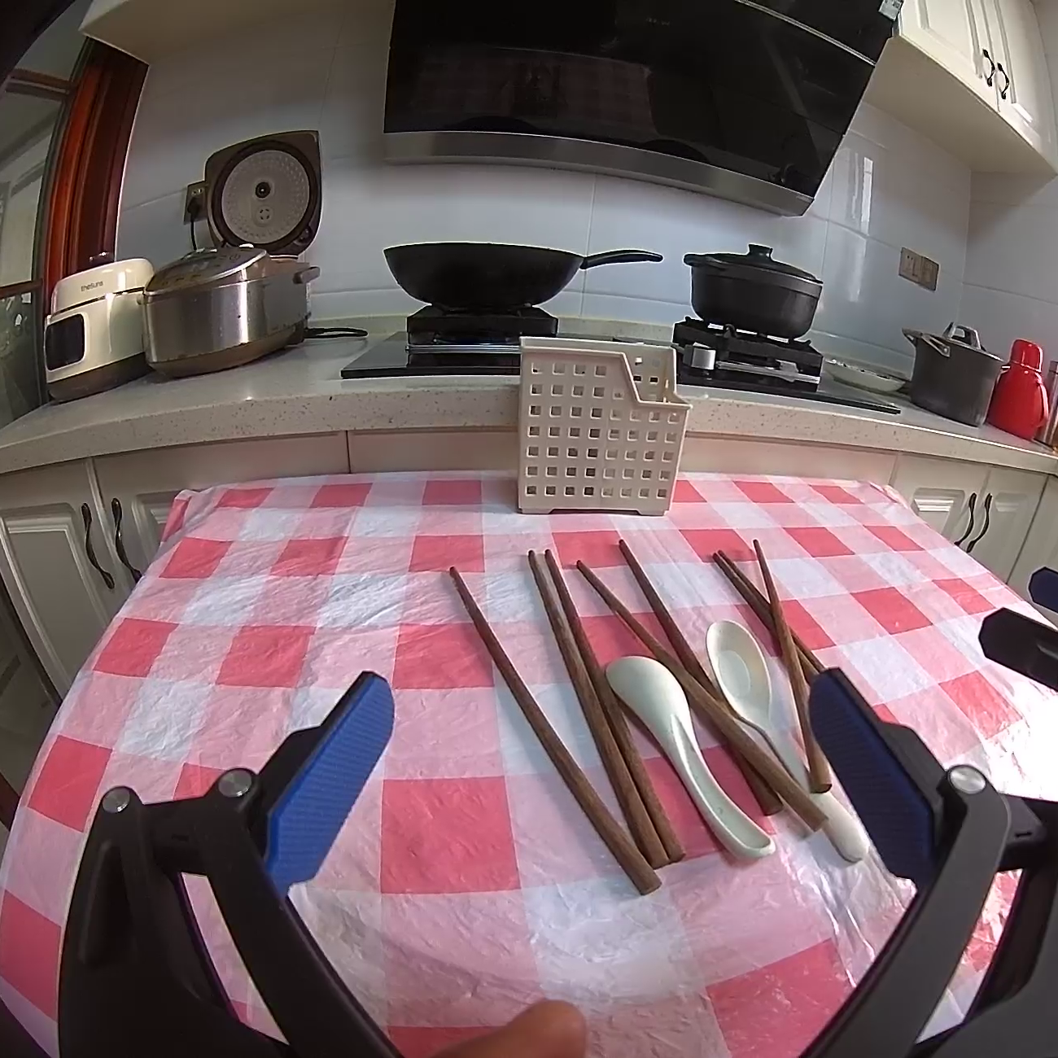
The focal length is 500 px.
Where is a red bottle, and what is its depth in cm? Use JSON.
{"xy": [1017, 409], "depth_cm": 85.7}
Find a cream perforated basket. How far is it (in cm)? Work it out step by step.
Pixel: (601, 417)
Endpoints: (519, 425), (686, 429)
Apparent size = sqrt((686 - 519)**2 + (429 - 425)**2) = 167 px
Real size ~ 14.4 cm
Distance from the camera = focal length * real size / apparent size = 500 * 14.4 / 167 = 43.1 cm
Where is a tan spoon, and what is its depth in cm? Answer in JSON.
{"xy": [736, 659], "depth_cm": 27.3}
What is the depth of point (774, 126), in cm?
71.0
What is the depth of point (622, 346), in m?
0.46
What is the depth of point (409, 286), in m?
0.61
